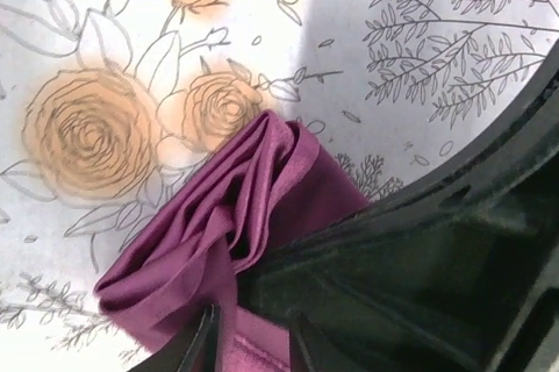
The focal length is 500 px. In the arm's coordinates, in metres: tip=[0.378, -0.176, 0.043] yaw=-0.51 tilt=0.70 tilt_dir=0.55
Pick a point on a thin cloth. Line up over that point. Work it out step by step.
Thin cloth: at (272, 190)
Going straight down, the gripper lands at: (218, 282)
Error right in the image ≈ 0.011 m
Error up in the image ≈ 0.036 m
Image right, in the arm's axes = (cos(yaw), sin(yaw)) = (cos(-0.51), sin(-0.51)) = (0.873, -0.488)
Image up, in the arm's axes = (-sin(yaw), cos(yaw)) = (0.488, 0.873)
Move = error right × image right + error up × image up = 0.011 × (0.873, -0.488) + 0.036 × (0.488, 0.873) = (0.027, 0.026) m
Target = tip + move = (0.378, -0.176) + (0.027, 0.026) = (0.405, -0.150) m
Length of the move = √(0.027² + 0.026²) = 0.037 m
Already lined up (within 0.02 m)? 0.037 ≥ 0.02, so no
